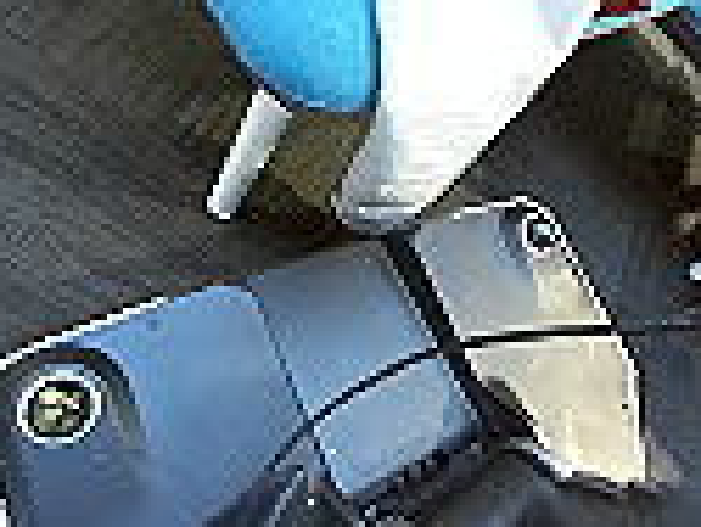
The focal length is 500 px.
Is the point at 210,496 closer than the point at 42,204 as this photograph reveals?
Yes

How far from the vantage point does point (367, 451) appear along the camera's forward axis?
19.64 inches

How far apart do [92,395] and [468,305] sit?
390 millimetres

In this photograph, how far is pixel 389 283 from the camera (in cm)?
59.2

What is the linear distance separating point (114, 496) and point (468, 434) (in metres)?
0.35

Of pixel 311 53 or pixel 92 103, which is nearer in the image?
pixel 311 53

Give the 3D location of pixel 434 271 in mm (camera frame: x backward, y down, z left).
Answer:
(-581, 10, -98)

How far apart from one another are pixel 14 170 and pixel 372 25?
51.8cm

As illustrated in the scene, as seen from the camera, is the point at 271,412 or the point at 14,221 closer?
the point at 271,412

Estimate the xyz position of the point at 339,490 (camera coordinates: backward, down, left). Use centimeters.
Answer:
(-47.1, 21.5, 1.0)

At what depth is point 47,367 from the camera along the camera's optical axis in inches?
15.88

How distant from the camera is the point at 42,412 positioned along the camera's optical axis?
0.39m

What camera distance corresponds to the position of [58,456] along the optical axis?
38.1cm

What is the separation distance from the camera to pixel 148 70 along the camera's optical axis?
0.75 metres

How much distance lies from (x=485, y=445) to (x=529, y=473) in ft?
0.30

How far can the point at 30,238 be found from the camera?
64.0cm

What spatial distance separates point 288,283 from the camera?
554 mm
